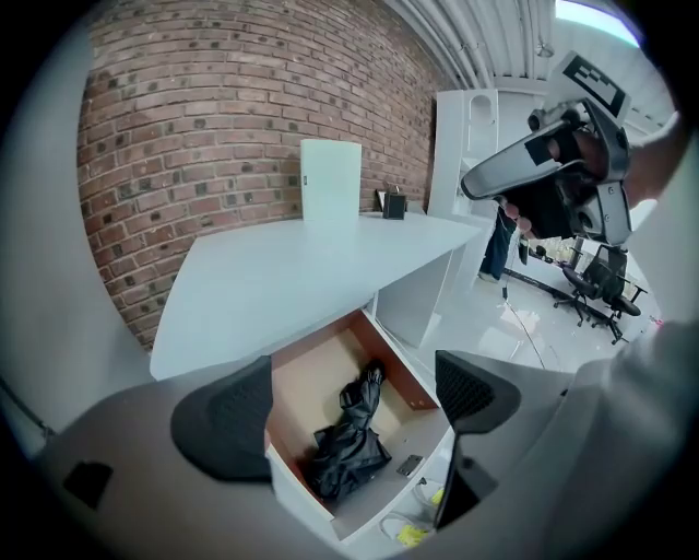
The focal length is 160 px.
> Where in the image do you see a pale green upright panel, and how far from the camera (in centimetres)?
(331, 181), 61 centimetres
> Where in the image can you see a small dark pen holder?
(392, 203)
